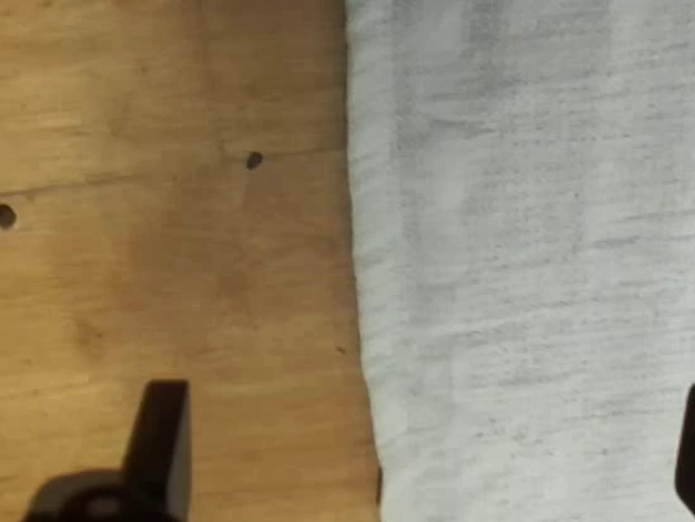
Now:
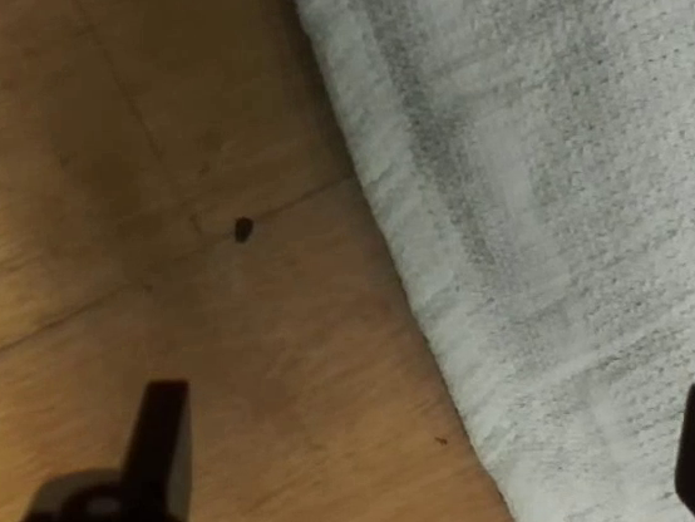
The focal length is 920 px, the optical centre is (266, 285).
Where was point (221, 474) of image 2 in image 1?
[179, 324]
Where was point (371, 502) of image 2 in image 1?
[277, 376]
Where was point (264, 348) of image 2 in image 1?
[239, 247]
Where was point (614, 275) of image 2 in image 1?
[497, 276]
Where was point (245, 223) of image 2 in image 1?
[257, 156]
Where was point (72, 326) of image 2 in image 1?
[109, 188]
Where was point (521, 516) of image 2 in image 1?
[376, 418]
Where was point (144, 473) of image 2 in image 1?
on the gripper
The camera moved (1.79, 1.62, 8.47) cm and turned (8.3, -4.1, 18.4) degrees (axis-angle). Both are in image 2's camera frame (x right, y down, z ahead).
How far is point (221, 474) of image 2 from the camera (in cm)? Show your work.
Same point in image 1: (179, 324)
Lens distortion: small
Without the rotation = (179, 324) rotated by (-8.3, 4.1, -18.4) degrees = (282, 472)
Disparity in x = 282 - 221 = 61 px
Pixels from centre = 282 - 266 = 16 px
Depth = (focal length * move right - pixels from centre * move ahead) / disparity = (920 * 1.79 - 16 * 8.47) / 61 = (1646.8 - 135.52) / 61 = 1511.28 / 61 = 24.8 cm
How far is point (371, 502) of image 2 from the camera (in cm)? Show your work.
Same point in image 1: (277, 376)
Lens distortion: small
Without the rotation = (277, 376) rotated by (-8.3, 4.1, -18.4) degrees = (394, 493)
Disparity in x = 394 - 371 = 23 px
Pixels from centre = 394 - 266 = 128 px
Depth = (focal length * move right - pixels from centre * move ahead) / disparity = (920 * 1.79 - 128 * 8.47) / 23 = (1646.8 - 1084.16) / 23 = 562.64 / 23 = 24.5 cm
